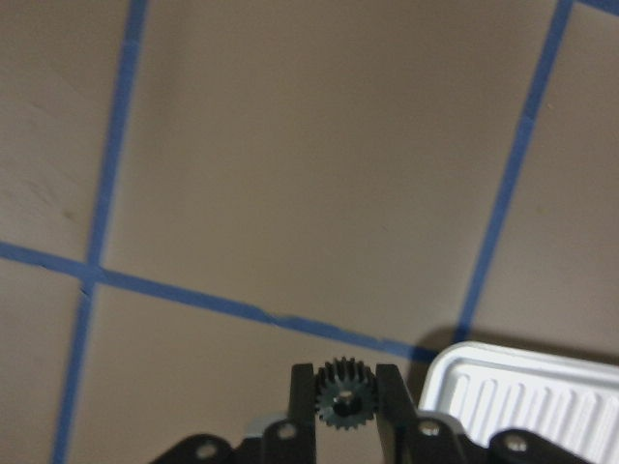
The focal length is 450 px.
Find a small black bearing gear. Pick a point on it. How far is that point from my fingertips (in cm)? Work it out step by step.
Where the fingertips would meet: pixel (345, 397), depth ≈ 16.0 cm
Small black bearing gear: pixel (344, 382), depth ≈ 14.3 cm
Ahead = object depth - fingertip depth = 14.3 - 16.0 = -1.7 cm
Right of the fingertips ≈ -0.1 cm
Down from the fingertips ≈ -1.1 cm
Total distance = sqrt(ahead^2 + right^2 + down^2) = sqrt((-1.7)^2 + (-0.1)^2 + (-1.1)^2) = 2.0 cm
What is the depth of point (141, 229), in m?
0.27
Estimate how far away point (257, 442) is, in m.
0.12
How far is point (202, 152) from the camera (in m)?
0.27
